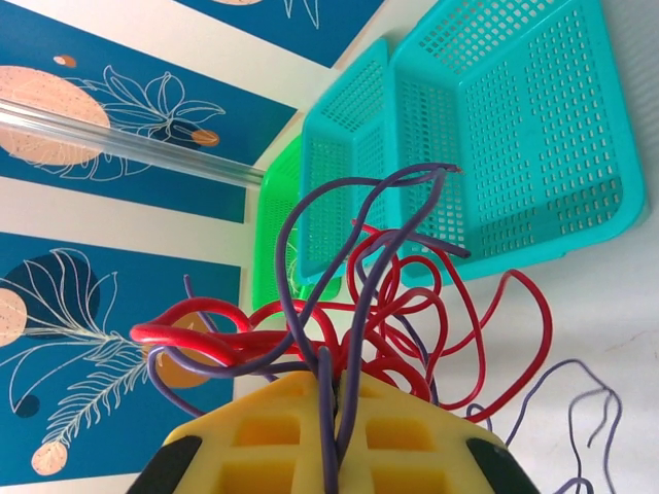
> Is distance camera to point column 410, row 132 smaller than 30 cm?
No
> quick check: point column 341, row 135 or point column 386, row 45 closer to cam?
Point column 386, row 45, it seems.
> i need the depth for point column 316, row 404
It's roughly 7.4 cm from the lens.
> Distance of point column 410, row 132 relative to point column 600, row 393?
36.6 cm
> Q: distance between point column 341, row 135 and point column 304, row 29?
roughly 22.9 cm
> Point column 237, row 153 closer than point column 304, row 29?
No
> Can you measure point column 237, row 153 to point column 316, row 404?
That's roughly 92.5 cm.
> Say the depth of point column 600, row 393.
It's about 36.5 cm away.
